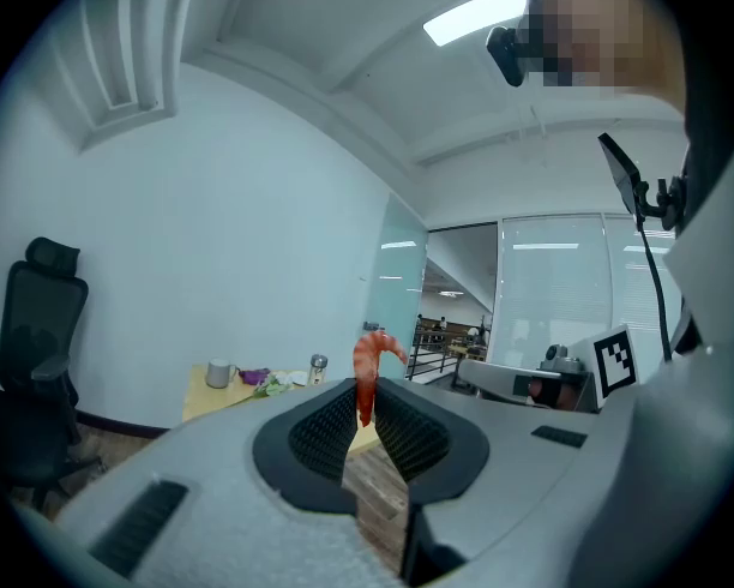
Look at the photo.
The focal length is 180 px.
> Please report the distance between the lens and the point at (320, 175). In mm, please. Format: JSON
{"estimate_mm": 1246}
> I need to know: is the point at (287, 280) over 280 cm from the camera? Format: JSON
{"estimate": false}
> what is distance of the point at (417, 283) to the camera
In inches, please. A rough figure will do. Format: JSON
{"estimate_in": 84}
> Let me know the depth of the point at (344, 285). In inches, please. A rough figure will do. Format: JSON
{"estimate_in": 59}
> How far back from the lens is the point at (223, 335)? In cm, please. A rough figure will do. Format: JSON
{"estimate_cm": 89}
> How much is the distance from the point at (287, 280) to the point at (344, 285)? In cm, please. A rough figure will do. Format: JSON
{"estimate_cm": 49}
